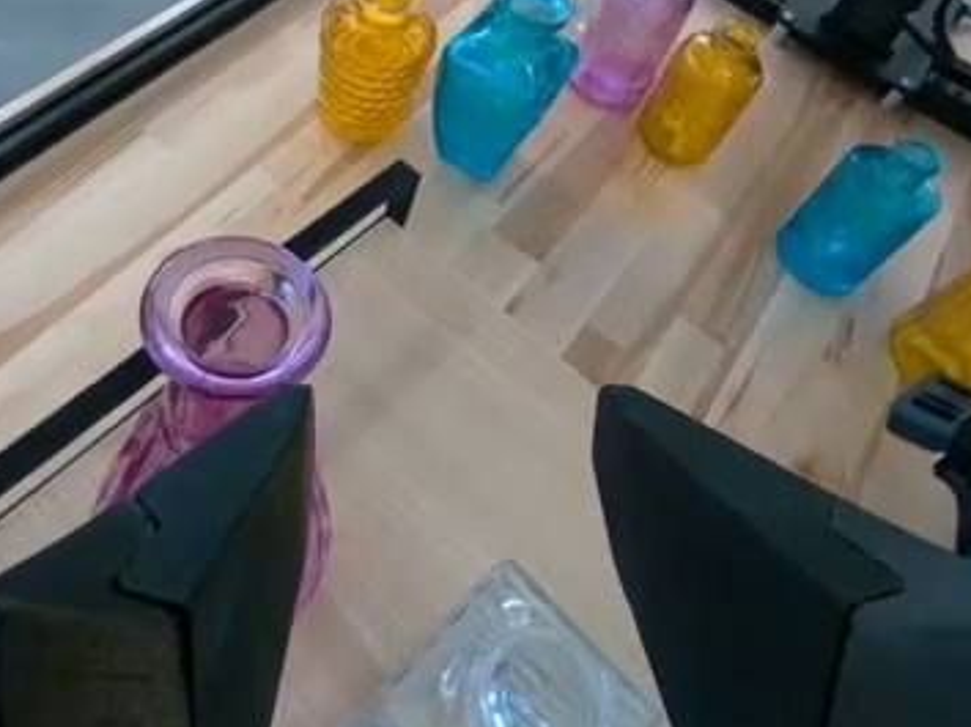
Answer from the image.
The flared lip at (305, 347) lies roughly 61mm from the fingertips.
